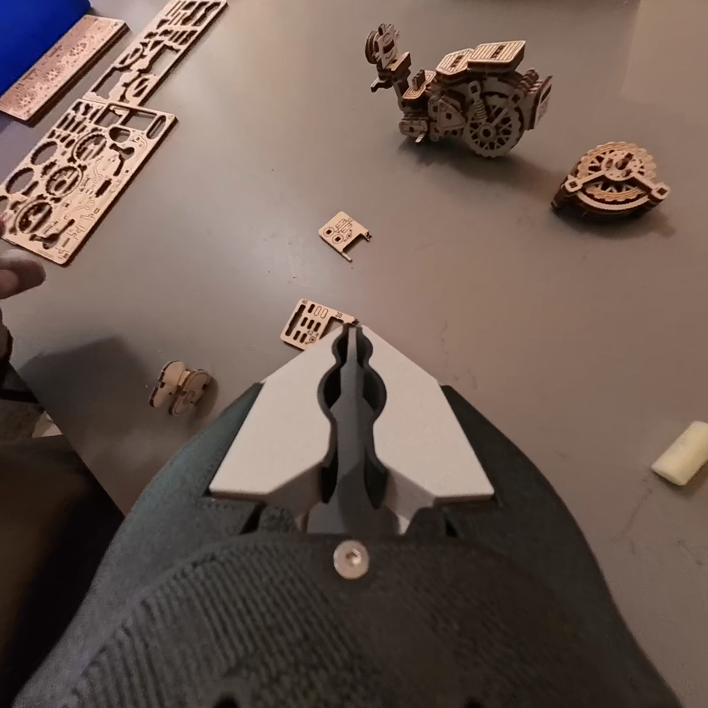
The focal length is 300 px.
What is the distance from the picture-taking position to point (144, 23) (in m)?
0.351

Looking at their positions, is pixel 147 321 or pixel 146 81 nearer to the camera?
pixel 147 321

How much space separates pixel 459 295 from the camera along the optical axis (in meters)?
0.161

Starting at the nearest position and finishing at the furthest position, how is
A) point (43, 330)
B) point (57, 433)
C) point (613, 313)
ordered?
point (613, 313)
point (43, 330)
point (57, 433)

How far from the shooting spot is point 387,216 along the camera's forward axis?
0.188 m

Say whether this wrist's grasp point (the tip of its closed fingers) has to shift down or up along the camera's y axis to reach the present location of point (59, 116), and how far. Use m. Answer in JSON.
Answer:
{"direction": "up", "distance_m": 0.242}

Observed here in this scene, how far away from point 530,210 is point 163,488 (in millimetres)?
207

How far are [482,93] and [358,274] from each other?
114 millimetres

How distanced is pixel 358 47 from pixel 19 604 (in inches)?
16.59

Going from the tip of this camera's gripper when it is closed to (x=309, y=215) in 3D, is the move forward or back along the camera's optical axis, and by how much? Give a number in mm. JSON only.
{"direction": "forward", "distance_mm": 50}

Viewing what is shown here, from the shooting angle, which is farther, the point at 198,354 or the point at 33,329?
the point at 33,329

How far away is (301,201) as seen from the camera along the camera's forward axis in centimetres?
20.8

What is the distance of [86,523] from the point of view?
0.545 ft

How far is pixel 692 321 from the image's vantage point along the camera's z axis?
13.3 centimetres

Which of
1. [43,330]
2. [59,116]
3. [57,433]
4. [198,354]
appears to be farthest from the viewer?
[59,116]

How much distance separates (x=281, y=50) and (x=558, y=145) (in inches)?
10.30

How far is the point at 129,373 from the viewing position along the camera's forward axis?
192mm

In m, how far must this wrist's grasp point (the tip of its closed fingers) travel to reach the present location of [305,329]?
0.034

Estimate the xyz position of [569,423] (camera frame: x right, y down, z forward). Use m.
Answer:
(0.095, 0.031, 0.131)

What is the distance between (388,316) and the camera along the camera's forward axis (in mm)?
166

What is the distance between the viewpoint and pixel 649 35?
188 mm

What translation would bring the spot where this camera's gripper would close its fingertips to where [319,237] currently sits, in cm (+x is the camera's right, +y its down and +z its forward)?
(-2.3, -6.2, 4.2)

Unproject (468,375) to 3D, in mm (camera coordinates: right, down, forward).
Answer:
(57, 10, 147)

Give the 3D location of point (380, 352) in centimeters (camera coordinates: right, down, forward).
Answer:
(1.0, 0.0, 11.1)

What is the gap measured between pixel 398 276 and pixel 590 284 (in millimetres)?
96

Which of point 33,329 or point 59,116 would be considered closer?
point 33,329

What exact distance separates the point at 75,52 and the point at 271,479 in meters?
0.570
